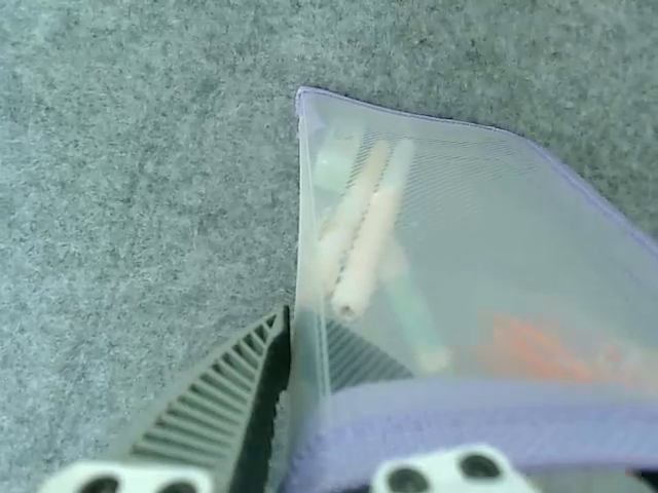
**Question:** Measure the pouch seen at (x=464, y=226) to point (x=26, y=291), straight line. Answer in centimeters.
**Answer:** 22

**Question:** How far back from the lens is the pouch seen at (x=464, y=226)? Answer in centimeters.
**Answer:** 19

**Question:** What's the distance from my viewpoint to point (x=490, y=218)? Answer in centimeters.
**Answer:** 19

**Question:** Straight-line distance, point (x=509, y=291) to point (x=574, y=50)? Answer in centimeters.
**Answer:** 16

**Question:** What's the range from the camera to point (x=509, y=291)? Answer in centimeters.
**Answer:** 19

